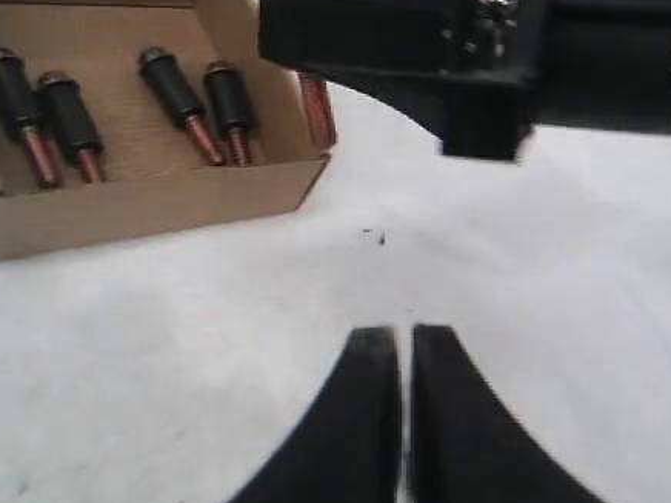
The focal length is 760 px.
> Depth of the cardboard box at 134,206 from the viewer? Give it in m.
0.329
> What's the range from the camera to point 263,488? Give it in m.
0.078
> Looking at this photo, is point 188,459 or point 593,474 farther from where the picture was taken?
point 593,474
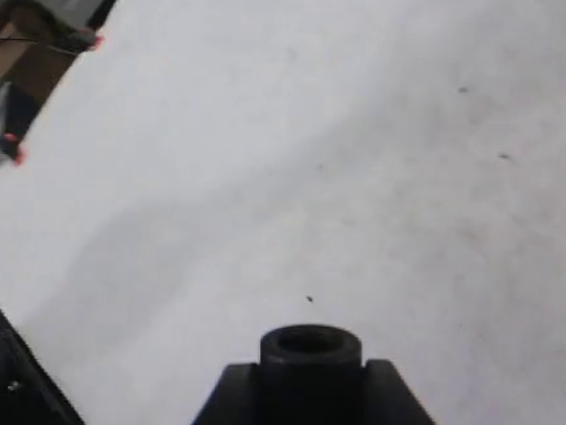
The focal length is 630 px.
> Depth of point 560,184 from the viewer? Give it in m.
0.303
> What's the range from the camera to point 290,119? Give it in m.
0.438
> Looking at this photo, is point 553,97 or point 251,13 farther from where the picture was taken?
point 251,13
